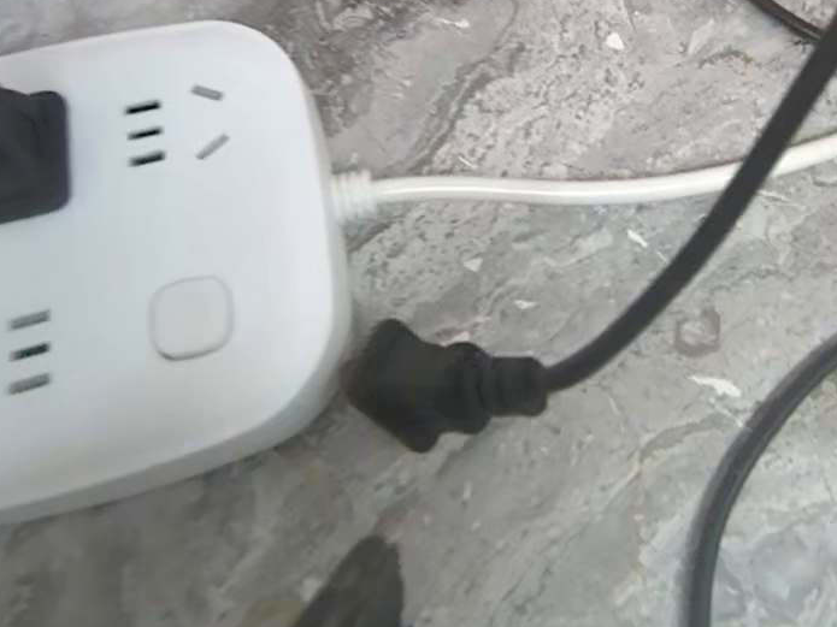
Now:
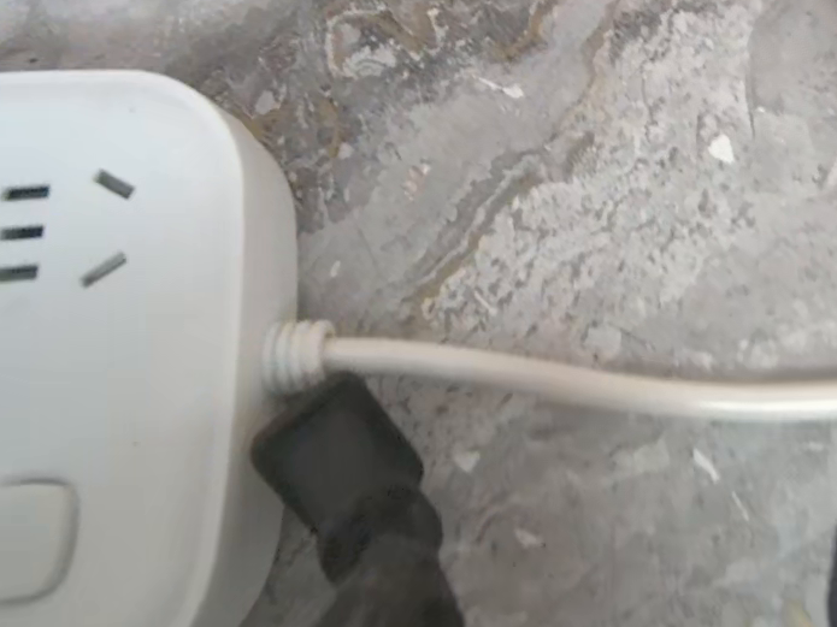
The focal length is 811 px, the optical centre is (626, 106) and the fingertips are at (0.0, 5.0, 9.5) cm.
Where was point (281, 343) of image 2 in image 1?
[342, 185]
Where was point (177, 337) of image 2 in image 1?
[275, 180]
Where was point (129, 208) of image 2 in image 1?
[222, 106]
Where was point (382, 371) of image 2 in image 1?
[414, 199]
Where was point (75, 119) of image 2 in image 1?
[169, 55]
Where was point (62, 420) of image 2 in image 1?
[204, 242]
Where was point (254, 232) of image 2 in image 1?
[311, 116]
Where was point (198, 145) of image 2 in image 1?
[263, 60]
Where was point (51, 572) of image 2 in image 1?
[223, 330]
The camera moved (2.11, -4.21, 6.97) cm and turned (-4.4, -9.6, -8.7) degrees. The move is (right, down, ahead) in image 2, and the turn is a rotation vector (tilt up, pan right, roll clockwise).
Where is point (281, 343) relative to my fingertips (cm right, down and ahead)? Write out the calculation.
In image 1: (342, 185)
Lens distortion: small
Corrected for the turn = (342, 185) rotated by (4.4, 9.6, 8.7) degrees = (484, 89)
Parallax in y = 89 - 343 = -254 px
Pixels from centre = 89 - 106 = -17 px
Depth = (focal length * move down - pixels from centre * move ahead) / parallax = (811 * (-4.21) - (-17) * 6.97) / (-254) = (-3414.31 - (-118.49)) / (-254) = -3295.82 / (-254) = 13.0 cm
Right of the camera: about -5.5 cm
Down from the camera: about 3.6 cm
From the fingertips = (right, down, depth) - fingertips = (-5.5, 3.6, 13.0) - (0.0, 5.0, 9.5) = (-5.5, -1.4, 3.5) cm
Would closing now pinch that exact spot? no
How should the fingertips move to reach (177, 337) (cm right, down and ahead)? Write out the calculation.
In image 1: (275, 180)
Lens distortion: small
Corrected for the turn = (275, 180) rotated by (4.4, 9.6, 8.7) degrees = (425, 74)
Parallax in y = 74 - 337 = -263 px
Pixels from centre = 74 - 106 = -32 px
Depth = (focal length * move down - pixels from centre * move ahead) / parallax = (811 * (-4.21) - (-32) * 6.97) / (-263) = (-3414.31 - (-223.04)) / (-263) = -3191.27 / (-263) = 12.1 cm
Right of the camera: about -6.7 cm
Down from the camera: about 3.2 cm
From the fingertips = (right, down, depth) - fingertips = (-6.7, 3.2, 12.1) - (0.0, 5.0, 9.5) = (-6.7, -1.8, 2.6) cm
Would closing now pinch that exact spot? no
